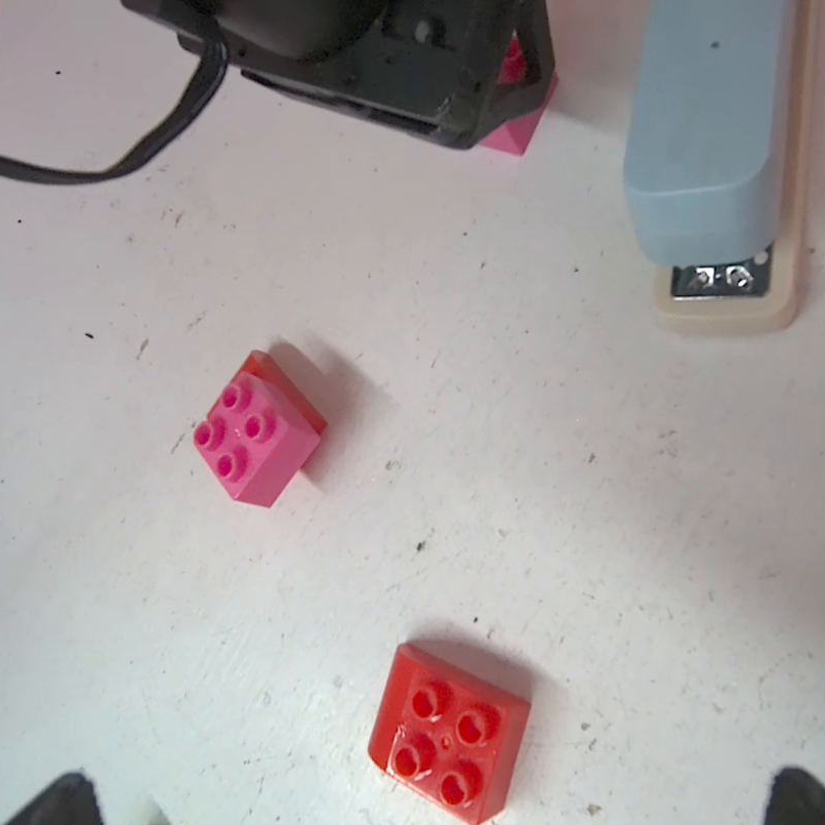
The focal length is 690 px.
Prompt: need width of the red brick
No need to be exact.
Response: Roughly 5 centimeters

Prompt: i need the depth for the red brick
No need to be exact.
Response: Roughly 20 centimeters

